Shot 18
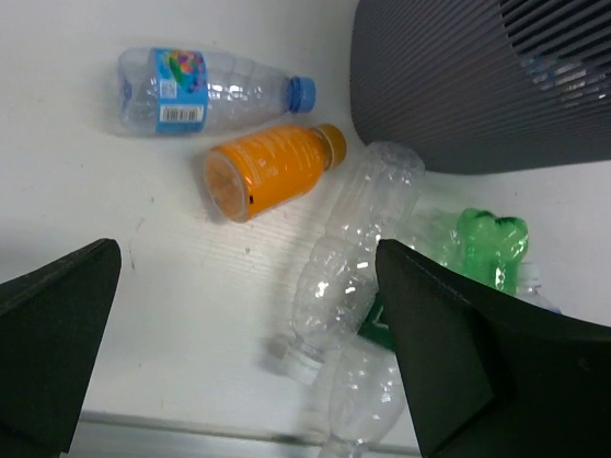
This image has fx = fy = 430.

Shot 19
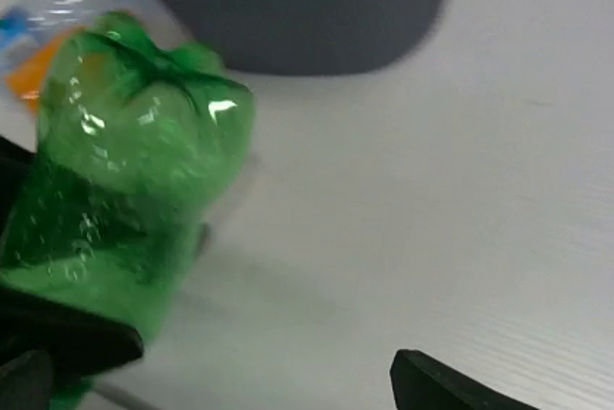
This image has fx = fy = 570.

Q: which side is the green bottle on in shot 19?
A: left
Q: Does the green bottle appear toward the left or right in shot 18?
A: right
